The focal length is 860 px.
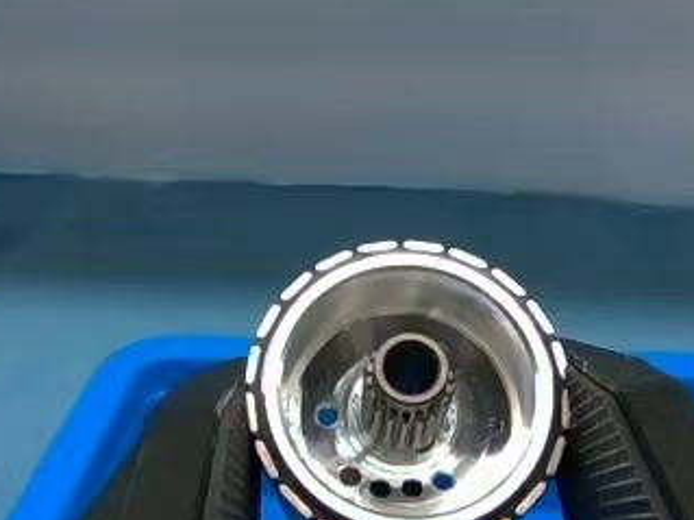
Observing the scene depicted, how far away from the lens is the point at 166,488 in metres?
0.071

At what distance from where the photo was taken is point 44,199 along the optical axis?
0.518 metres

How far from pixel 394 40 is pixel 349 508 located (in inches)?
16.11

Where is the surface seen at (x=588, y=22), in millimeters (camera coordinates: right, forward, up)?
(126, 451, 124)

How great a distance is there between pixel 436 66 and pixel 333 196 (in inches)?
3.86

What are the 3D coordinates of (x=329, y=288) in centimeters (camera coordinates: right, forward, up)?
(-0.2, 9.2, -0.3)

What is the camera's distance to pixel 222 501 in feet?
0.232

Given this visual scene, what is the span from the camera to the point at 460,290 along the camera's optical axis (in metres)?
0.092

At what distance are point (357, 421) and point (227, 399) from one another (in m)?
0.014

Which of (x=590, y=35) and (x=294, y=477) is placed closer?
(x=294, y=477)

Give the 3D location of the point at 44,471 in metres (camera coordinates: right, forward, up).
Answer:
(-0.076, 0.212, -0.053)

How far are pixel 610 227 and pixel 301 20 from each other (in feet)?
0.671

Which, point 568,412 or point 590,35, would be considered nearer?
point 568,412

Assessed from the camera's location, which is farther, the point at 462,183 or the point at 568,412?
the point at 462,183

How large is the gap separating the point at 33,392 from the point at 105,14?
23.1 cm

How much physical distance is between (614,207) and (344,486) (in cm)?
44.0

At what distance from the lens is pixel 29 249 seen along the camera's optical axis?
46.5cm

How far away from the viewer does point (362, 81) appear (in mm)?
477

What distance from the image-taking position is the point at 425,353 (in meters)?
0.090

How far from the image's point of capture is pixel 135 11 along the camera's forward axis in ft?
1.553

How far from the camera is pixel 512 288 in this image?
92mm
